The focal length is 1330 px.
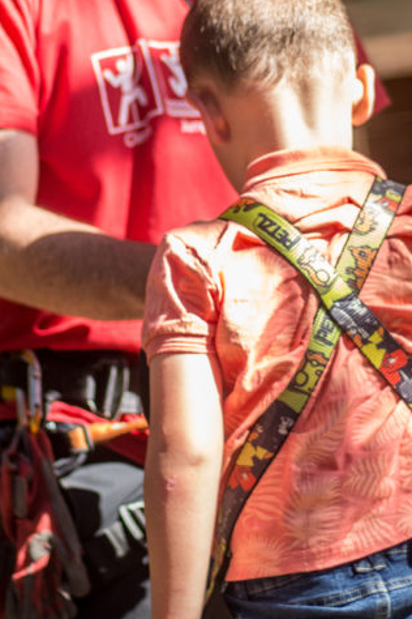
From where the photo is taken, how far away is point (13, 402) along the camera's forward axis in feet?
6.41

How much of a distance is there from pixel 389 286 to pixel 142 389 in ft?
1.08

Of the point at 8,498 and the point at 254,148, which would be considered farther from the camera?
the point at 8,498

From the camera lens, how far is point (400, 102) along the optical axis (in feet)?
19.3

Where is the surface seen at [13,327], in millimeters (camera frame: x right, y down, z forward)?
(-273, 24, 1918)

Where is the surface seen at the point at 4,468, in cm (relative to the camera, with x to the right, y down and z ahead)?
(-28, 22, 192)

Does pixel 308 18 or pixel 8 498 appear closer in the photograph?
pixel 308 18

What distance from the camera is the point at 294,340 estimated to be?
1524 millimetres

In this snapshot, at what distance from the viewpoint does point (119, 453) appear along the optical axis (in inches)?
75.3

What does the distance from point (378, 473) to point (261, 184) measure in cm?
36

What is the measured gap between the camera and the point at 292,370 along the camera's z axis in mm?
1521

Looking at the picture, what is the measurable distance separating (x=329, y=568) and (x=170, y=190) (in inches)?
23.6

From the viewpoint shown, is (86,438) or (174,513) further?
(86,438)

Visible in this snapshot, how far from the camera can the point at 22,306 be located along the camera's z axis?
1906mm

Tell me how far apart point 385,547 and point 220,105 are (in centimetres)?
55

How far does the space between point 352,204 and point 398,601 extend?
0.46 m

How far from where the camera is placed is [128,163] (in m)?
1.86

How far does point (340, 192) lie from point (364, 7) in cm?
360

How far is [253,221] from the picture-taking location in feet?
4.95

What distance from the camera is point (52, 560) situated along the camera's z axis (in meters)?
1.84

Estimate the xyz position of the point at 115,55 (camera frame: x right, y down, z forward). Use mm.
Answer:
(-127, -354, 1848)
